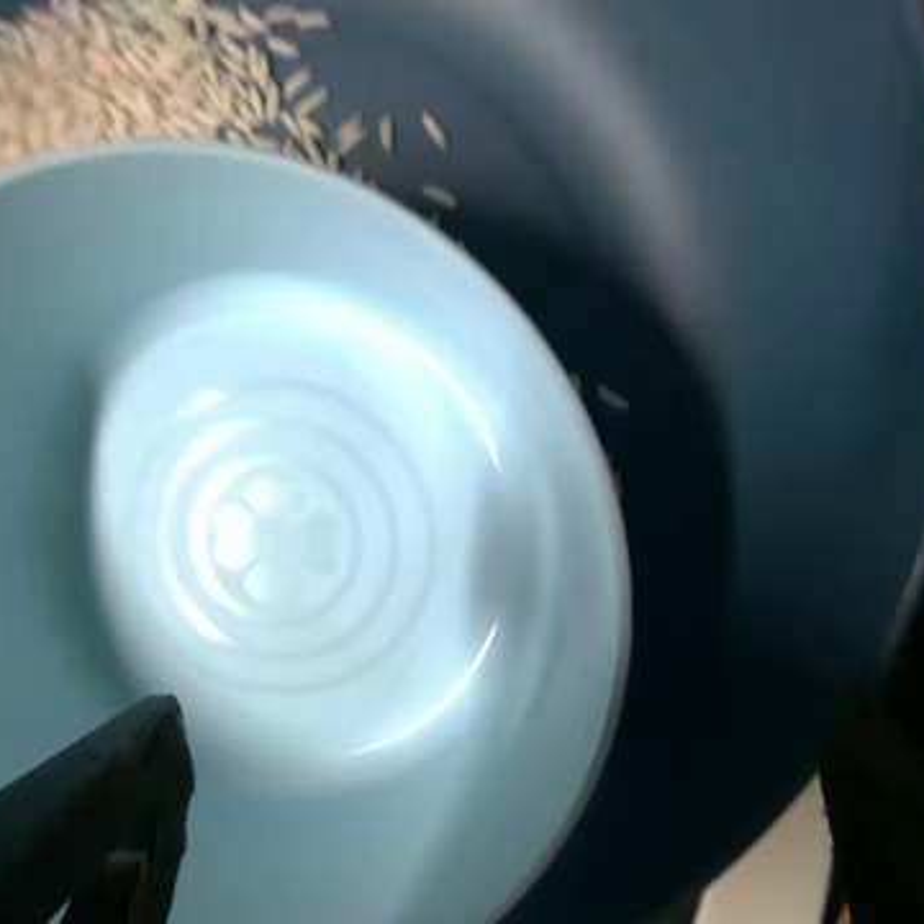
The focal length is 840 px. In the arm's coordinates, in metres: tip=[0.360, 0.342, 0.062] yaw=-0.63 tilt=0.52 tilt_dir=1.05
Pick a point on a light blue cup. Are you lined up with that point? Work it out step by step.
Light blue cup: at (178, 453)
Going straight down, the gripper lands at: (515, 690)
Gap right in the picture ≈ -0.060 m
Gap up in the picture ≈ 0.040 m
Picture right, in the arm's axes = (cos(yaw), sin(yaw)) = (cos(-0.63), sin(-0.63)) = (0.808, -0.589)
Picture up, in the arm's axes = (-sin(yaw), cos(yaw)) = (0.589, 0.808)
Move = gap right × picture right + gap up × picture up = -0.060 × (0.808, -0.589) + 0.040 × (0.589, 0.808) = (-0.025, 0.068) m
New position = tip + move = (0.360, 0.342) + (-0.025, 0.068) = (0.335, 0.410) m
Length of the move = √((-0.025)² + 0.068²) = 0.072 m
Lined up (within 0.02 m)? 0.072 ≥ 0.02, so no
